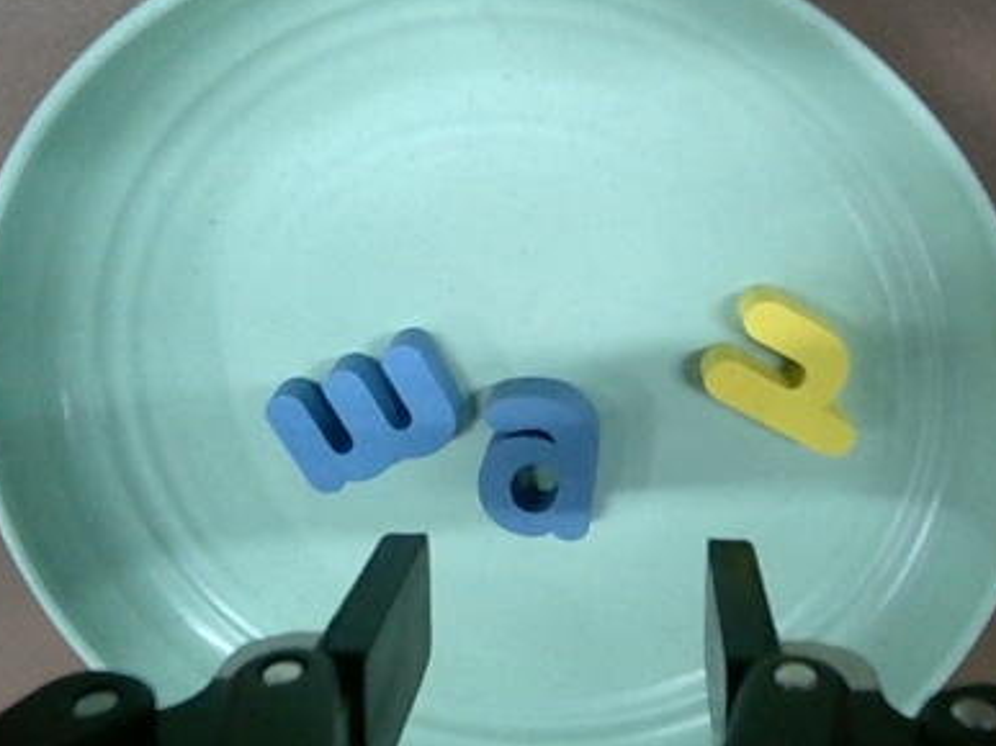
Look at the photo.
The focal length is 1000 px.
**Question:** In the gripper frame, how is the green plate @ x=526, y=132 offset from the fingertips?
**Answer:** left 0.9 centimeters, then up 8.1 centimeters, then forward 3.0 centimeters

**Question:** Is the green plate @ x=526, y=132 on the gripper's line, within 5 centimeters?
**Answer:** no

